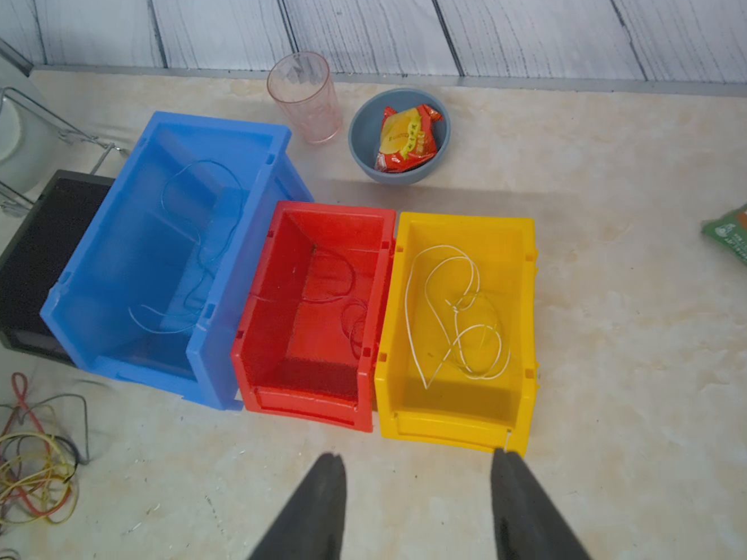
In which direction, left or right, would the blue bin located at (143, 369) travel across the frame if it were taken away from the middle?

Left.

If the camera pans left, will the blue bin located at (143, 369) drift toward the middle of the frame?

Yes.

